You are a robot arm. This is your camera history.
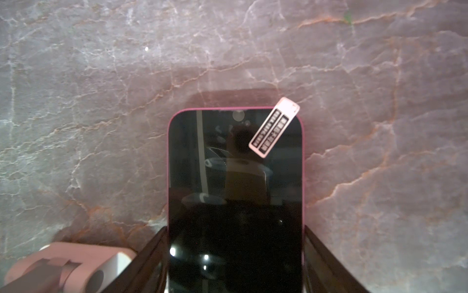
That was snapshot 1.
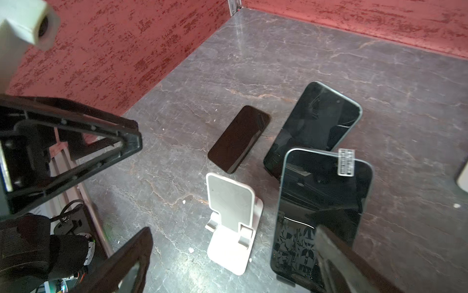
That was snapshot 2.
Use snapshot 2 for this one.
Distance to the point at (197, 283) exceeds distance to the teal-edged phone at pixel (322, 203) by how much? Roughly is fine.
That's about 0.11 m.
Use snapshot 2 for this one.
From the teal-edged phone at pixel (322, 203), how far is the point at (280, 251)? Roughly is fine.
Around 0.08 m, point to point.
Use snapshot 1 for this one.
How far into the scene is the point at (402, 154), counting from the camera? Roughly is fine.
Roughly 0.10 m from the viewpoint.
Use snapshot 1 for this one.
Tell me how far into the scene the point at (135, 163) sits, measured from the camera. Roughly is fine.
Maybe 0.10 m.
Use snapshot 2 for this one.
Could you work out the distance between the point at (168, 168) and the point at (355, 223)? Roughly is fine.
~0.34 m
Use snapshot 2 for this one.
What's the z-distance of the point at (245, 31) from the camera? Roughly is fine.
The depth is 0.53 m.
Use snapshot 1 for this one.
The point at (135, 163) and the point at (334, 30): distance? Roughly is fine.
Somewhere around 0.15 m.
